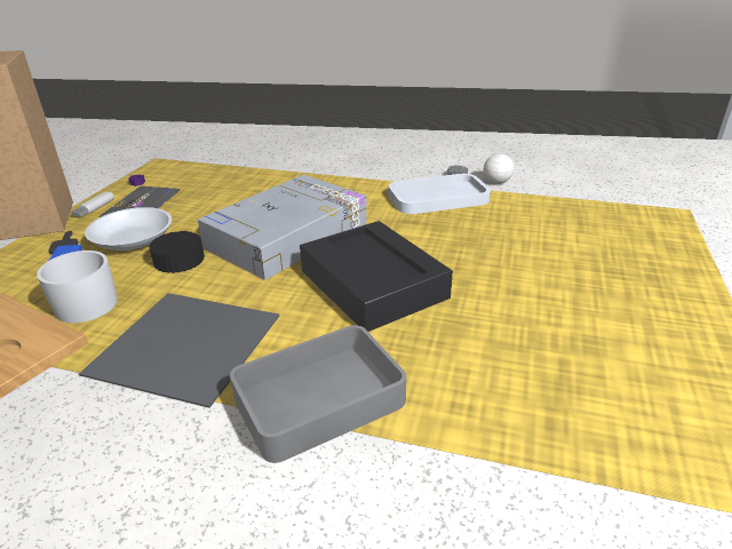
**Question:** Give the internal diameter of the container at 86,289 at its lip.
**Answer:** 4.6 centimeters

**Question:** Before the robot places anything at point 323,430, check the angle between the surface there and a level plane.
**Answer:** 90 deg

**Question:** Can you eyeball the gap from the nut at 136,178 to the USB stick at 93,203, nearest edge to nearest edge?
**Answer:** 4.1 centimeters

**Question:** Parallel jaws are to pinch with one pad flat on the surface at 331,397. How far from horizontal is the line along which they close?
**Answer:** 90 deg

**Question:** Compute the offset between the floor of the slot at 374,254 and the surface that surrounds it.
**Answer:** 0.6 centimeters

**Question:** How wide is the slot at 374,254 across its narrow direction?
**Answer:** 4.2 centimeters

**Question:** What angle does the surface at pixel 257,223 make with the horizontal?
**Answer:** 0 deg

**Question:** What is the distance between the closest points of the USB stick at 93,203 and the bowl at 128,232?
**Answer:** 4.9 centimeters

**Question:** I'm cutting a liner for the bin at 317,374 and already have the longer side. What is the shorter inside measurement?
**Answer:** 6.3 centimeters

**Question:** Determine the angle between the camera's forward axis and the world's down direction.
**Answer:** 58 deg

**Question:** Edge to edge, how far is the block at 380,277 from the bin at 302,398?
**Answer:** 2.0 centimeters

